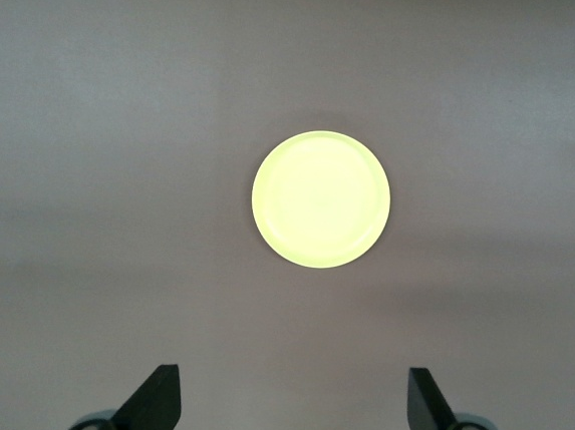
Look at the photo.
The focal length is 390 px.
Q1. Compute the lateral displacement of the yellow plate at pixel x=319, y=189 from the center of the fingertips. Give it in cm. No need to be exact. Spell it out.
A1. Right one centimetre

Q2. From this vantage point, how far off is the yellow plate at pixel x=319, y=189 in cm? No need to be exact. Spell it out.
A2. Fifty-three centimetres

